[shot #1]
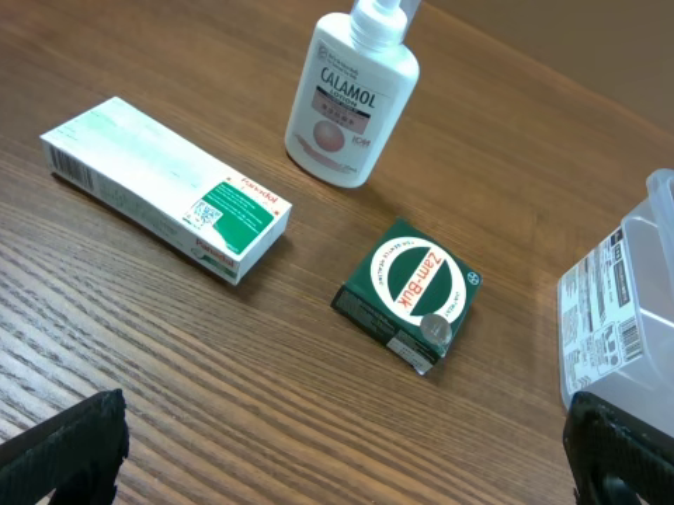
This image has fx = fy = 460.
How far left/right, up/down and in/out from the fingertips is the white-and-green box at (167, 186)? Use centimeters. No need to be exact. left by 9, then up by 0, then forward by 15
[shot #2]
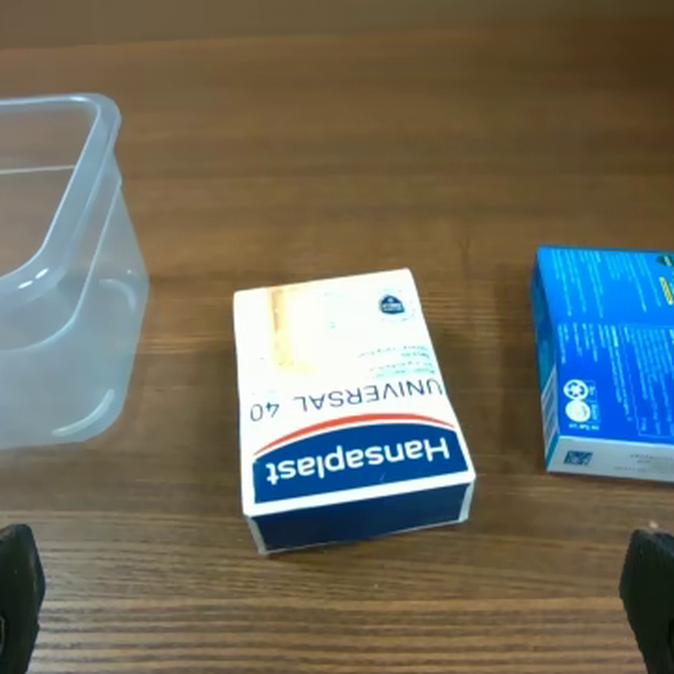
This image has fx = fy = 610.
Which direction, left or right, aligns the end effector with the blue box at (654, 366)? right
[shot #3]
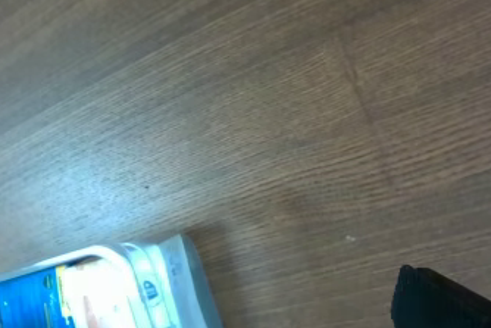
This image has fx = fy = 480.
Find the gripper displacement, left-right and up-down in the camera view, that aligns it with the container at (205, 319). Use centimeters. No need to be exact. right by 2, then down by 18
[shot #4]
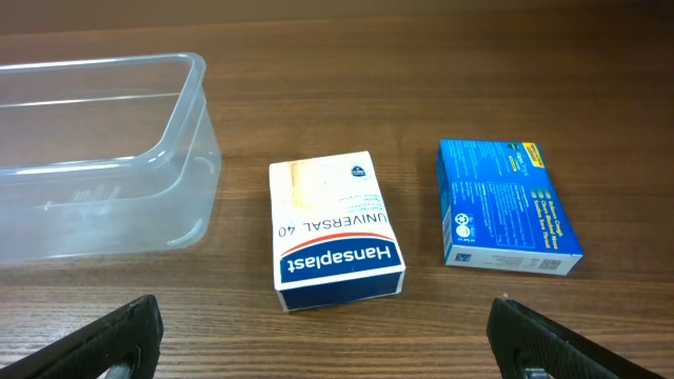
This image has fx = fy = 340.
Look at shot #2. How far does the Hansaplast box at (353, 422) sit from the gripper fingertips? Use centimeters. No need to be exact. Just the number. 12
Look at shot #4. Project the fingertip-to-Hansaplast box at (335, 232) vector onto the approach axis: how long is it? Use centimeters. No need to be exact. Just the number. 12
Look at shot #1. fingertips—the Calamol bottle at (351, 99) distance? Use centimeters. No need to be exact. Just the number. 20
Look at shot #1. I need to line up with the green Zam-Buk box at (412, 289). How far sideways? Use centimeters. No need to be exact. right by 3
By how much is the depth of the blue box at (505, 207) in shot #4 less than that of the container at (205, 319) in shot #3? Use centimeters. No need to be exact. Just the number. 7
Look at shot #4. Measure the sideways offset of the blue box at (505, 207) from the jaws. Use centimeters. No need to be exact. right by 12
